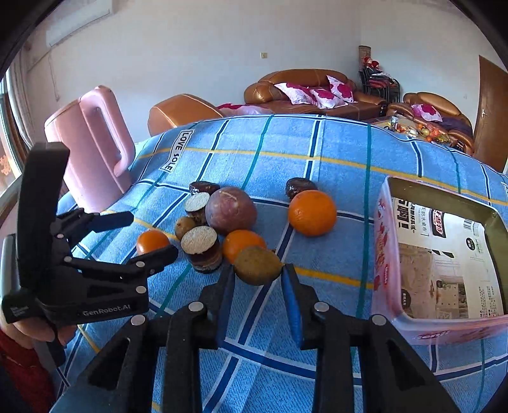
Input: More than 2 cm wide: is that true of the orange located at <313, 211>?
Options: Yes | No
Output: Yes
Input: So which is further, the pink kettle or the orange located at <313, 211>?
Options: the orange | the pink kettle
Output: the pink kettle
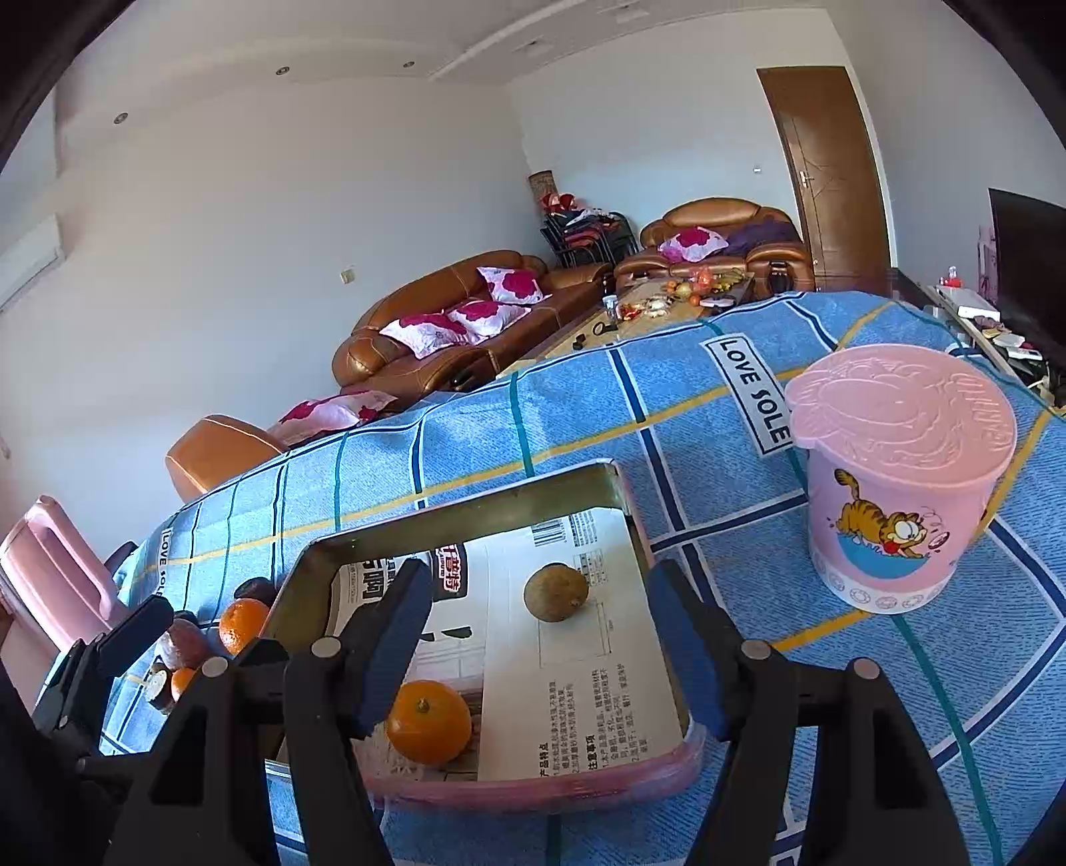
Input: More than 6 cm wide: is that true of the brown kiwi-like fruit located at <557, 587>?
Options: No | Yes
Output: No
Input: So which is further, the orange located at <427, 726> or the brown kiwi-like fruit located at <557, 587>?
Options: the orange | the brown kiwi-like fruit
Output: the brown kiwi-like fruit
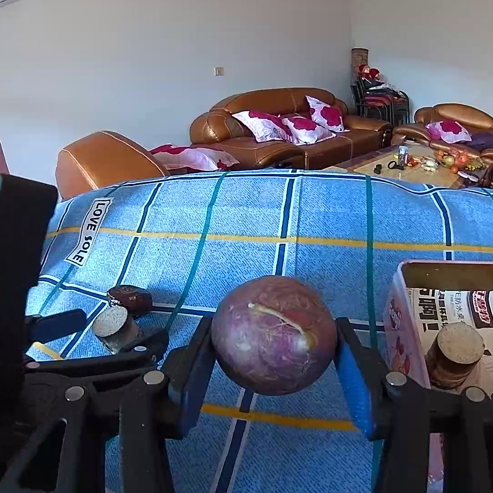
Input: More than 3 cm wide: is that true of the purple fruit located at <273, 331>?
Options: Yes | No
Output: Yes
Input: So which is further, the purple fruit located at <273, 331> or the blue cloth located at <258, 462>?
Options: the purple fruit | the blue cloth
Output: the blue cloth
